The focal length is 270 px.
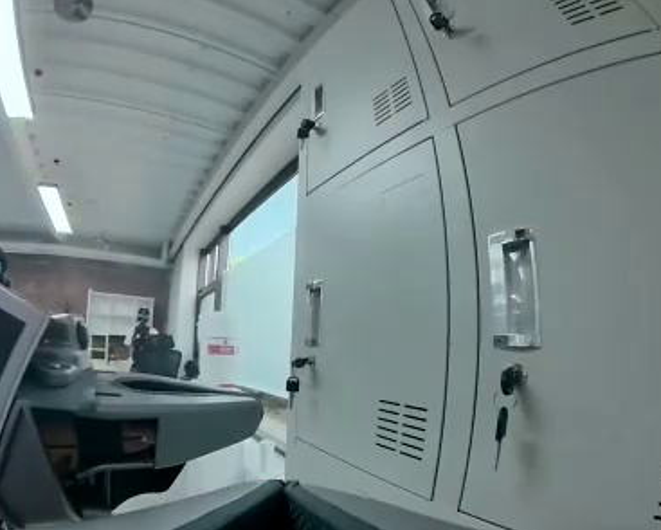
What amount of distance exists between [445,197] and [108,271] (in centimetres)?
469.6

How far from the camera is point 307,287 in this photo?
1.515ft

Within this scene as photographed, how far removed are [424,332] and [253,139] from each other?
7.021ft

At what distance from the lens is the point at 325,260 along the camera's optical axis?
1.459 feet

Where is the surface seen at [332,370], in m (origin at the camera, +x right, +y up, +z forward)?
(0.005, -0.150, 0.373)

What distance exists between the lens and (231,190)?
8.130 ft

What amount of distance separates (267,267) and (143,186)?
1826mm

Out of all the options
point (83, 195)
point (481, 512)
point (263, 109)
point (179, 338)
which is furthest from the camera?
point (179, 338)

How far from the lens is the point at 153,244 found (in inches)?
155.96

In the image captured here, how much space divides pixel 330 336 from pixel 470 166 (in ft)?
0.918

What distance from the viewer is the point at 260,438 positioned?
168.1 cm

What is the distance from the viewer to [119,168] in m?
2.287

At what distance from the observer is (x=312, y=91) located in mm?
601

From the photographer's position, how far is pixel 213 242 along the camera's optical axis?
3540mm

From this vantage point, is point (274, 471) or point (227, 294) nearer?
point (274, 471)

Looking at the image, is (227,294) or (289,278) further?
(227,294)

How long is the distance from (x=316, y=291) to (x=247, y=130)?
1906 millimetres

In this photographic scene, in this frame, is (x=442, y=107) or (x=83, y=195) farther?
(x=83, y=195)

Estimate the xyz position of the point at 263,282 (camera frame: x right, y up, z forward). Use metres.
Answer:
(-0.542, -0.129, 2.199)

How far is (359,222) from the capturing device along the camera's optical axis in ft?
1.326

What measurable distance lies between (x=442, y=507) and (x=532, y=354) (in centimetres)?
17.5

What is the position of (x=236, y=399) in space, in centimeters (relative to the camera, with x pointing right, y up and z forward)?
(-4.6, -6.6, 11.8)

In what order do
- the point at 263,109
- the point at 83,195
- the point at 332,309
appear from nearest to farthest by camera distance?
1. the point at 332,309
2. the point at 263,109
3. the point at 83,195
